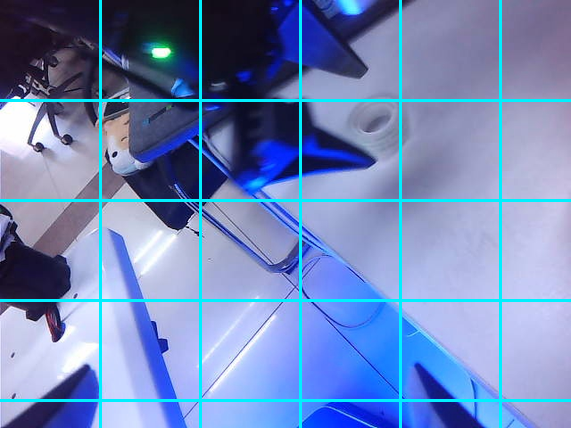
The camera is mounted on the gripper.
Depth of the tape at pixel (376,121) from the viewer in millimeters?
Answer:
around 330 mm
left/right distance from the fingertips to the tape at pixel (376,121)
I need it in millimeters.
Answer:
right: 74 mm
